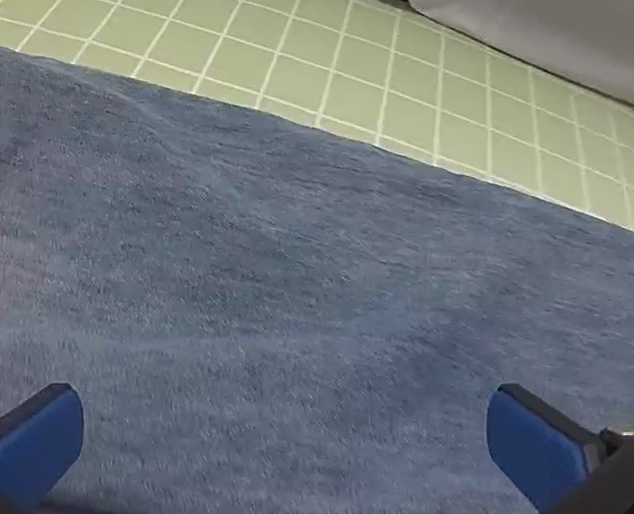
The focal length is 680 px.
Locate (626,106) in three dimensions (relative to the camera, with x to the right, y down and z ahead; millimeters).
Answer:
(266, -125, 526)

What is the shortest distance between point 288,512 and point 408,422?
0.07 m

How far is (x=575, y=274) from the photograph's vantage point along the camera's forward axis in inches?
15.15

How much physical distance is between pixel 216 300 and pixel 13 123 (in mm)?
141

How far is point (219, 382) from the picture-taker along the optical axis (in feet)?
0.92

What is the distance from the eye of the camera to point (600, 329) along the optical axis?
14.45 inches

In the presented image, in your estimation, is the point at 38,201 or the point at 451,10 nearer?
the point at 38,201

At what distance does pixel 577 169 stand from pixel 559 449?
0.39m

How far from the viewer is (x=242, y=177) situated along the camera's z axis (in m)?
0.36

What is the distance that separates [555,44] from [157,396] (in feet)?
1.37

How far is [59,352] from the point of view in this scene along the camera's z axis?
26.1 cm

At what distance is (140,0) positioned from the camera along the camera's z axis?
431 mm

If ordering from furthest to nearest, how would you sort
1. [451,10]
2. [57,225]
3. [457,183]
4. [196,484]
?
1. [451,10]
2. [457,183]
3. [57,225]
4. [196,484]

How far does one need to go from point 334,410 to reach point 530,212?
0.625 feet

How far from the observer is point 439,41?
496mm

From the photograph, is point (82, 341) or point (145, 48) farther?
point (145, 48)

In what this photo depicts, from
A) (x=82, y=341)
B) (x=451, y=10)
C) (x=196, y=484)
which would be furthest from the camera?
(x=451, y=10)

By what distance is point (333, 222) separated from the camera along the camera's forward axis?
355mm

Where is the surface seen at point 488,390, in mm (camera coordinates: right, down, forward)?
(84, 66, 321)

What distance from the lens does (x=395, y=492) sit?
0.883 ft

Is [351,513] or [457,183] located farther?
[457,183]

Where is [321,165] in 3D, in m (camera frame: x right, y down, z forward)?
(0.003, -0.051, 0.377)

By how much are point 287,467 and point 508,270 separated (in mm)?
174
